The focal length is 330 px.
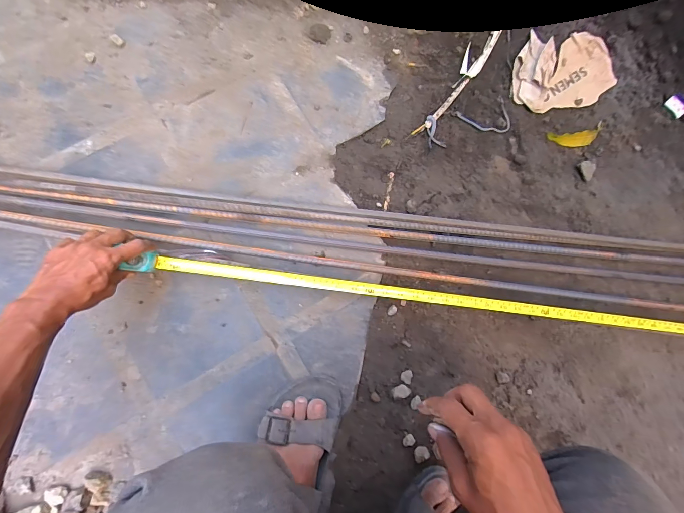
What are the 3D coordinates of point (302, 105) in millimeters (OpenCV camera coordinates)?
(-72, -273, 592)

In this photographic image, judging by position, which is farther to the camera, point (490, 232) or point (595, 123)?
point (595, 123)

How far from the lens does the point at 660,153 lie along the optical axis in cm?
66.9

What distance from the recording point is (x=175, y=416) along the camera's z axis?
515 mm

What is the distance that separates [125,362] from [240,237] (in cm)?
26.7

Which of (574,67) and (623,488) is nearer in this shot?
(623,488)

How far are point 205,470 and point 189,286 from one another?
412 mm

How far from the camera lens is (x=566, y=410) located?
0.59 metres

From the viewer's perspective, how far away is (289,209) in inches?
21.72

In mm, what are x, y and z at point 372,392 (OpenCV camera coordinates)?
(52, 232, 560)

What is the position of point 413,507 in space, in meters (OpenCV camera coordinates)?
(0.115, 0.401, 0.523)

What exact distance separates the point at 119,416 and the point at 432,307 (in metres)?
0.54

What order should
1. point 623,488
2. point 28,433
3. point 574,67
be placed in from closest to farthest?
point 623,488, point 28,433, point 574,67

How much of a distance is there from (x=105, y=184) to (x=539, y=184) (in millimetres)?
768

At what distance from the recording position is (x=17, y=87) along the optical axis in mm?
562

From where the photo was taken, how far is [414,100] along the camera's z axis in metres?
0.61

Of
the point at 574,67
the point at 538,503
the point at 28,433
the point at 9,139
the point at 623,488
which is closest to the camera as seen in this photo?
the point at 538,503

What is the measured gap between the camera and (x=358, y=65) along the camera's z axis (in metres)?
0.61

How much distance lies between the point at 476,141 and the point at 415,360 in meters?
0.43

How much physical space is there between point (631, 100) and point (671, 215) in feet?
0.81

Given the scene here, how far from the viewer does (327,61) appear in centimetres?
60.3

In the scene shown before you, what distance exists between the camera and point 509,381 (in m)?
0.58
